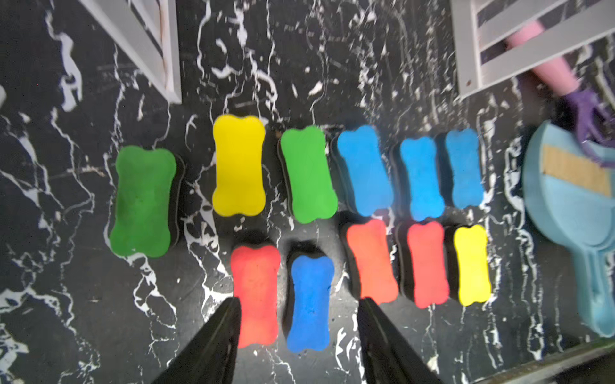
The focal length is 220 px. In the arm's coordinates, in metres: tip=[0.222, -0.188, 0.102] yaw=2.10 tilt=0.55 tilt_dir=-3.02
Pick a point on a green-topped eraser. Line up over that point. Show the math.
Green-topped eraser: pixel (302, 146)
Where the gripper would land: (278, 259)
Offset right in the picture ≈ 0.018 m
Offset up in the picture ≈ 0.084 m
Picture right, in the arm's axes = (cos(yaw), sin(yaw)) = (cos(2.10), sin(2.10)) = (-0.505, 0.863)
Picture up, in the arm's axes = (-sin(yaw), cos(yaw)) = (-0.863, -0.505)
Move = offset right × picture right + offset up × picture up = 0.018 × (-0.505, 0.863) + 0.084 × (-0.863, -0.505) = (-0.082, -0.027) m
Goal = tip + move = (0.222, -0.188) + (-0.082, -0.027) = (0.140, -0.215) m
Length of the move = √((-0.082)² + (-0.027)²) = 0.086 m
Lined up before moving (within 0.02 m)? 0.086 ≥ 0.02, so no
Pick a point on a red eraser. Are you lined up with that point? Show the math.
Red eraser: pixel (255, 263)
Where the gripper would land: (278, 259)
Offset right in the picture ≈ -0.018 m
Offset up in the picture ≈ -0.001 m
Picture right, in the arm's axes = (cos(yaw), sin(yaw)) = (cos(2.10), sin(2.10)) = (-0.505, 0.863)
Picture up, in the arm's axes = (-sin(yaw), cos(yaw)) = (-0.863, -0.505)
Move = offset right × picture right + offset up × picture up = -0.018 × (-0.505, 0.863) + (-0.001) × (-0.863, -0.505) = (0.010, -0.015) m
Goal = tip + move = (0.222, -0.188) + (0.010, -0.015) = (0.232, -0.203) m
Length of the move = √(0.010² + (-0.015)²) = 0.018 m
Lined up (within 0.02 m)? 0.018 < 0.02, so yes
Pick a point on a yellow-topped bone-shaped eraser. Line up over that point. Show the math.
Yellow-topped bone-shaped eraser: pixel (238, 133)
Where the gripper would land: (278, 259)
Offset right in the picture ≈ -0.031 m
Offset up in the picture ≈ 0.091 m
Picture right, in the arm's axes = (cos(yaw), sin(yaw)) = (cos(2.10), sin(2.10)) = (-0.505, 0.863)
Picture up, in the arm's axes = (-sin(yaw), cos(yaw)) = (-0.863, -0.505)
Move = offset right × picture right + offset up × picture up = -0.031 × (-0.505, 0.863) + 0.091 × (-0.863, -0.505) = (-0.063, -0.073) m
Goal = tip + move = (0.222, -0.188) + (-0.063, -0.073) = (0.159, -0.261) m
Length of the move = √((-0.063)² + (-0.073)²) = 0.096 m
Lined up before moving (within 0.02 m)? 0.096 ≥ 0.02, so no
